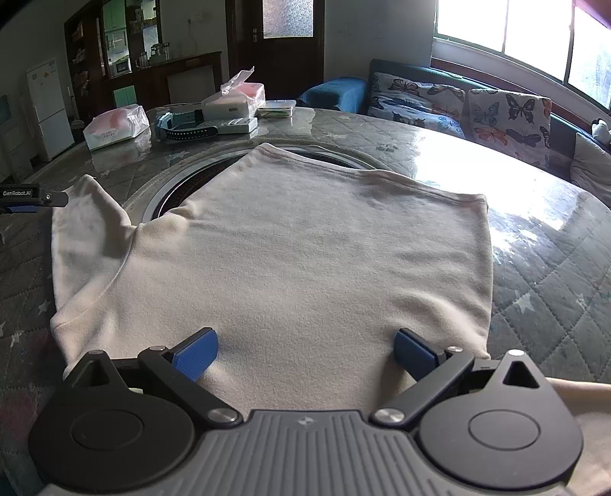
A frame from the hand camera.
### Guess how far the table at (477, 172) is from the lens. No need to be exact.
13 inches.

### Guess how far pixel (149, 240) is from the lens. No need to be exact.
8 inches.

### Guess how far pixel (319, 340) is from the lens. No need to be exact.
6 inches.

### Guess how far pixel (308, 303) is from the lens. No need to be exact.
7 inches.

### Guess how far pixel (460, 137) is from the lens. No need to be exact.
53 inches.

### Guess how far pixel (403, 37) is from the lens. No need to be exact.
55 inches.

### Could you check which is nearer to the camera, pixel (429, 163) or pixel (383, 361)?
Pixel (383, 361).

